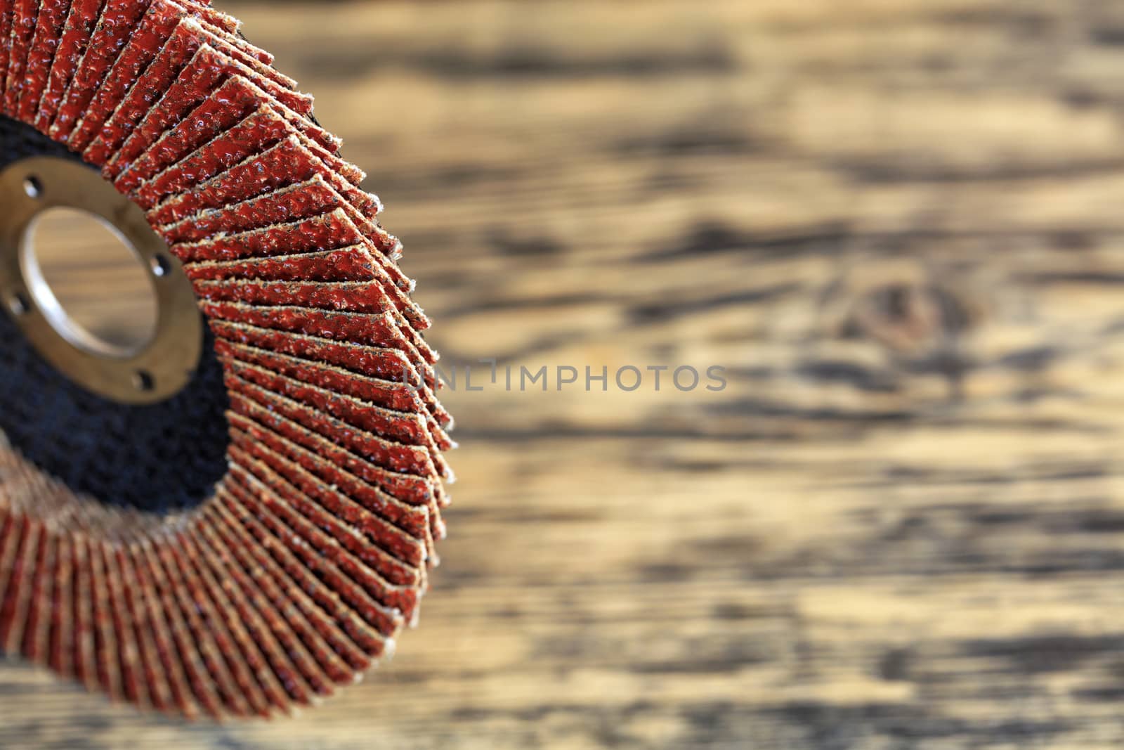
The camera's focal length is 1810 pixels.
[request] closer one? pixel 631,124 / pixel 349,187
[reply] Pixel 349,187.
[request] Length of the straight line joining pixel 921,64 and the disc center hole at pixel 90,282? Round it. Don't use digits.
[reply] Eleven centimetres.
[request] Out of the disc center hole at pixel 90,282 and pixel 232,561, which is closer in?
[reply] Pixel 232,561.
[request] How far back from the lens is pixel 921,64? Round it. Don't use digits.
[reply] Twenty-four centimetres.
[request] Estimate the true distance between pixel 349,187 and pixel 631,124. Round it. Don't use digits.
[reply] Nine centimetres.
